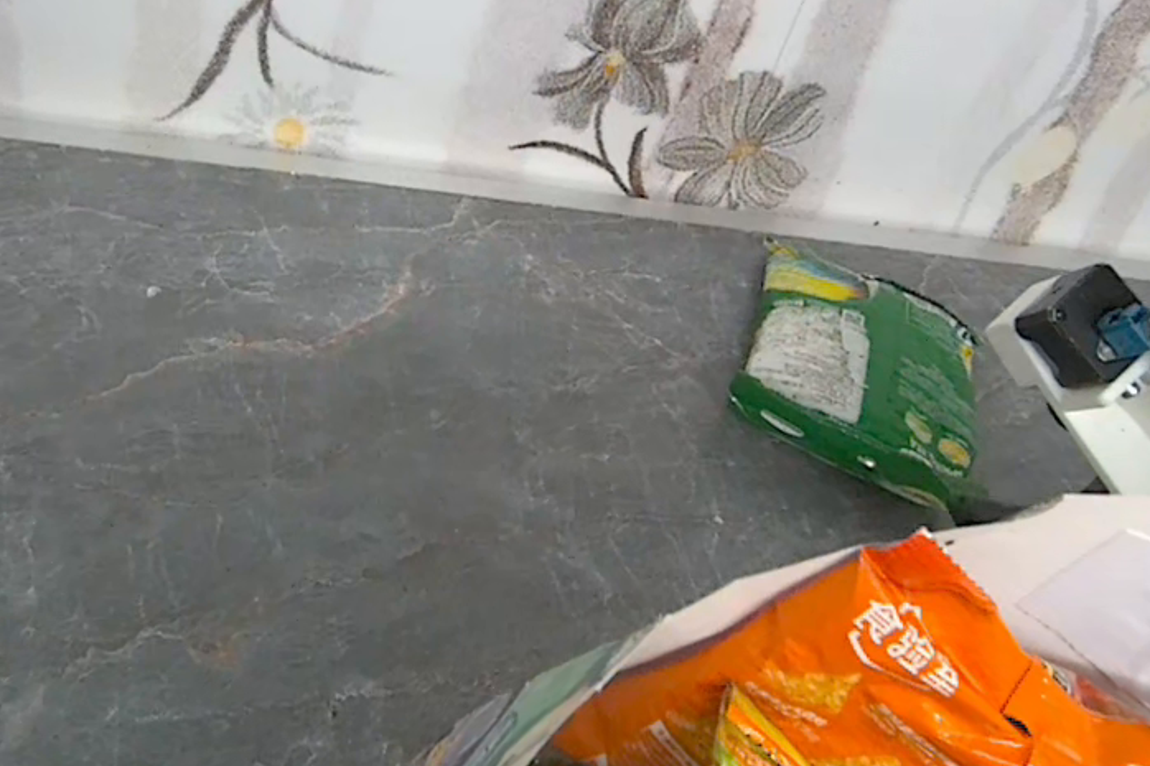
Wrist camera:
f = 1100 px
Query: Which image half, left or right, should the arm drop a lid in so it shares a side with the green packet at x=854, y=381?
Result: right
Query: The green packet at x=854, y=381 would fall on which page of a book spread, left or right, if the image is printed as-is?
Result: right
